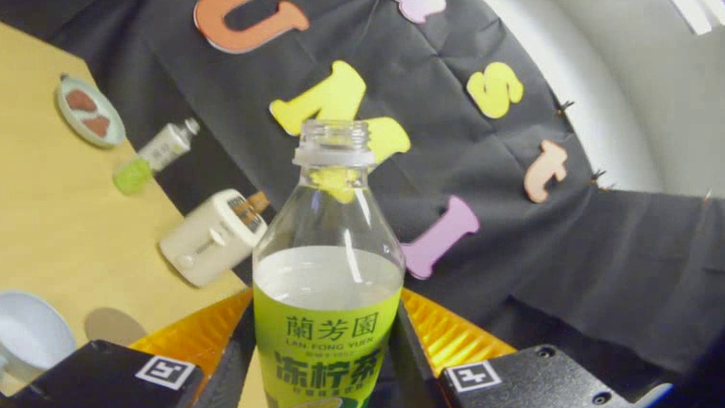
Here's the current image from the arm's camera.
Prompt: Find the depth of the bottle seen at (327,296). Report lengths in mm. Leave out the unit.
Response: 107

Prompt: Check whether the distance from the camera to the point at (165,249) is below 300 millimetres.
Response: no

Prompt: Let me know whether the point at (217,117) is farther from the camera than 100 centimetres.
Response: no

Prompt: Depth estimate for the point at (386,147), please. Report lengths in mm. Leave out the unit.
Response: 885

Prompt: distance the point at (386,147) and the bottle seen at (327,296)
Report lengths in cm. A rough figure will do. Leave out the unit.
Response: 81

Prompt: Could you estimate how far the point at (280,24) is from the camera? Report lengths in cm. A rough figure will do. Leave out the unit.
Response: 72

